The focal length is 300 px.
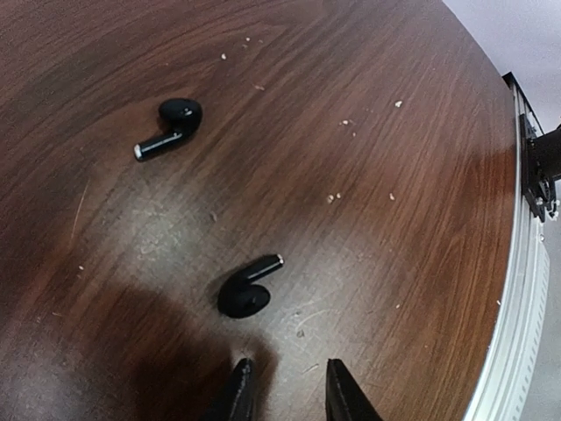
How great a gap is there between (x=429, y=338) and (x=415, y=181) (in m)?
0.098

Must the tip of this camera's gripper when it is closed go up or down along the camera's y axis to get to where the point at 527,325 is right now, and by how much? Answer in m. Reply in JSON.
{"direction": "down", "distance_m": 0.059}

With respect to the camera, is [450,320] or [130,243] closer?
[130,243]

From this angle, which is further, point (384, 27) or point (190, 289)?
point (384, 27)

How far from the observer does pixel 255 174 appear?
125mm

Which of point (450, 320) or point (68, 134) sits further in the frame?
point (450, 320)

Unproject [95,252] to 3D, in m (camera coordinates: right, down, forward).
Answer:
(-0.069, 0.012, 0.089)

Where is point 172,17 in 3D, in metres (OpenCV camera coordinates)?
(-0.061, -0.107, 0.123)

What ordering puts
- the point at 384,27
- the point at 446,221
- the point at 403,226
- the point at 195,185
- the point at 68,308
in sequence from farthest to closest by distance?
the point at 384,27 > the point at 446,221 > the point at 403,226 > the point at 195,185 > the point at 68,308

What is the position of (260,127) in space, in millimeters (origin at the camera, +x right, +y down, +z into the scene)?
(-13, -43, 132)

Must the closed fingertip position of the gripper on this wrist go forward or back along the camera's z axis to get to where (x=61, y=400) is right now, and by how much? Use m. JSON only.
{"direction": "back", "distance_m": 0.023}

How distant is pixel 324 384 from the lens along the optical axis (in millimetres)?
117

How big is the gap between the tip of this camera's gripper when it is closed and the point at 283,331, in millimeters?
23

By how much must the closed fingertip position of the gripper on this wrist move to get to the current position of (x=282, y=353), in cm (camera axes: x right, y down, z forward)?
(-0.3, 0.2, 2.0)

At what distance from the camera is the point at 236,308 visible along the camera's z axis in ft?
0.340

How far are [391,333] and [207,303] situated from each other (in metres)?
0.096

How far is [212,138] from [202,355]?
0.288 feet

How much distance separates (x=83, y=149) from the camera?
0.094 meters

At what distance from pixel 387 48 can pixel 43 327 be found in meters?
0.277

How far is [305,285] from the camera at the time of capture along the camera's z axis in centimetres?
12.4

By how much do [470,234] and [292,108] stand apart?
0.161m

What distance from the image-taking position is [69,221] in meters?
0.087

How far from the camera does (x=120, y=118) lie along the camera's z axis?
0.103m

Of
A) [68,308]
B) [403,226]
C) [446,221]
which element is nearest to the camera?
[68,308]

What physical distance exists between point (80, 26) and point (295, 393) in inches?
7.87

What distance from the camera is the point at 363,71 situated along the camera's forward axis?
179mm

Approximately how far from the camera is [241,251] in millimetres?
115
